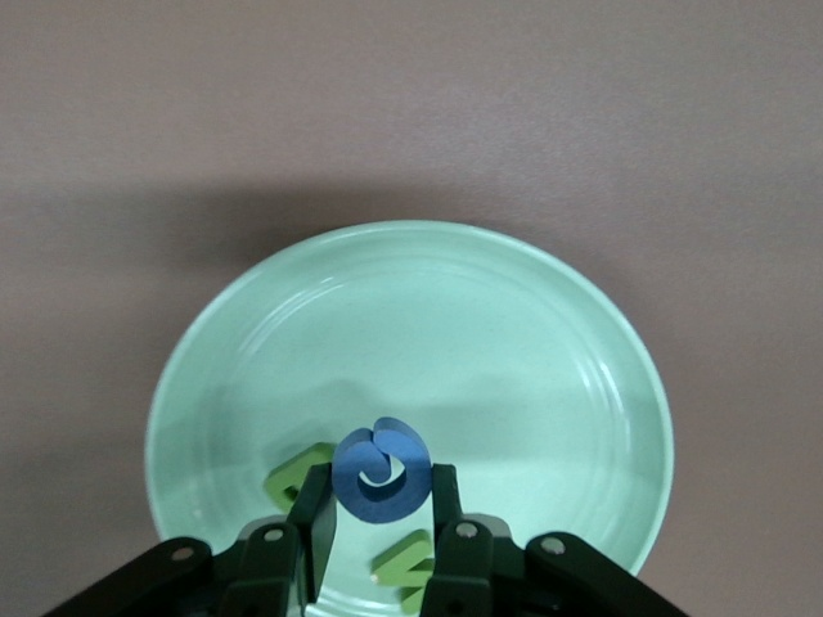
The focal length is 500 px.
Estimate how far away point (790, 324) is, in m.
0.201
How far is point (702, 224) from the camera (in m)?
0.192
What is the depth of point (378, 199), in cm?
18.8
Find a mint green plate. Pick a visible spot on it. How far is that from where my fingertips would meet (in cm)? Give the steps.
Where the fingertips would meet: pixel (381, 491), depth ≈ 16.4 cm
Mint green plate: pixel (450, 328), depth ≈ 19.6 cm
Forward = object depth - fingertip depth = 19.6 - 16.4 = 3.2 cm
Right of the fingertips ≈ 2.5 cm
Down from the fingertips ≈ -5.3 cm
Distance = √(forward² + right² + down²) = √(3.2² + 2.5² + (-5.3)²) = 6.7 cm
